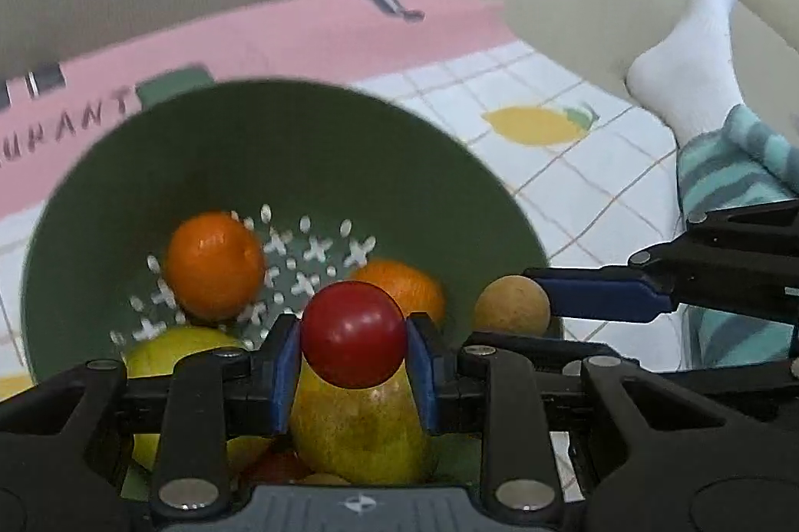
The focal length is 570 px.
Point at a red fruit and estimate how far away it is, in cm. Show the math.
Location: (353, 331)
Endpoints: (353, 281), (353, 389)
Size in pixels = 389 − 281 = 108 px
Real size ≈ 2.8 cm
Depth = focal length × real size ÷ size in pixels = 570 × 2.8 ÷ 108 = 14.8 cm
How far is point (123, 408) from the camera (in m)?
0.089
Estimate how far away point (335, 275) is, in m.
0.287
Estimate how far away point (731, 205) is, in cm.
30.1
